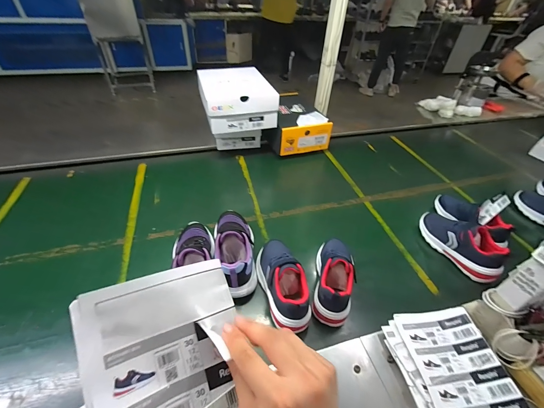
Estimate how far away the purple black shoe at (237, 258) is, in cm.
60.1
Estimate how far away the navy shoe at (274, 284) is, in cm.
54.3
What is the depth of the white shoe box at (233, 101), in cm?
92.6
